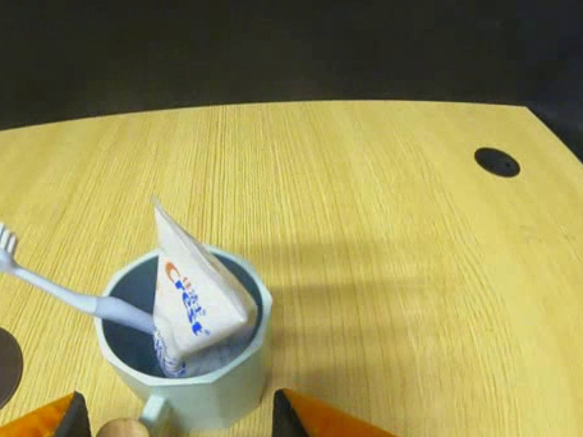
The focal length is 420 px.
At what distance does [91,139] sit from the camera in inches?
14.60

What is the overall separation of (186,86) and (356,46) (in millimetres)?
175

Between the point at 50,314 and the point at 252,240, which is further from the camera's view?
the point at 252,240

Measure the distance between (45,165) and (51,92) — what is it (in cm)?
9.9

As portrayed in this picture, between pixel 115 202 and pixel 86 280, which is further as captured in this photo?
pixel 115 202

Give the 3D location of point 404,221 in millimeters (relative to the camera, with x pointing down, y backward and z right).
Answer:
(2, -299, 85)

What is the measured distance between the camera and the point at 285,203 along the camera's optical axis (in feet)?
1.016

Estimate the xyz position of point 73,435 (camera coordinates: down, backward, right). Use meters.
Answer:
(0.081, -0.101, -0.064)

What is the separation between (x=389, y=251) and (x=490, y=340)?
99mm

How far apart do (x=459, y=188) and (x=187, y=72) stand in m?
0.277

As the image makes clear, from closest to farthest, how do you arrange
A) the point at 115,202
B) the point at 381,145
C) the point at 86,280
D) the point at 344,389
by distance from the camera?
the point at 344,389 < the point at 86,280 < the point at 115,202 < the point at 381,145

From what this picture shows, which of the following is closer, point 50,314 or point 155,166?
point 50,314

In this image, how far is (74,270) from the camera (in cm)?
25.2

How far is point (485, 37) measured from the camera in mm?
347

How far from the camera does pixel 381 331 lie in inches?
9.12

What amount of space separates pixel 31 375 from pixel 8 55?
1.107 feet

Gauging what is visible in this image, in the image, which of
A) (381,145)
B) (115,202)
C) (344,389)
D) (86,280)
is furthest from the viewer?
(381,145)

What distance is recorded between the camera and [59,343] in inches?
8.22

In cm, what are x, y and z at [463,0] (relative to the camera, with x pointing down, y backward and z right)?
(-22.4, -31.0, 18.1)

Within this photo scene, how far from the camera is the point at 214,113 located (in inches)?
15.92

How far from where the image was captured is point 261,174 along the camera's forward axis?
335 mm

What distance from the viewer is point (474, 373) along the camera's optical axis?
8.27 inches

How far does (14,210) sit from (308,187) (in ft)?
0.826
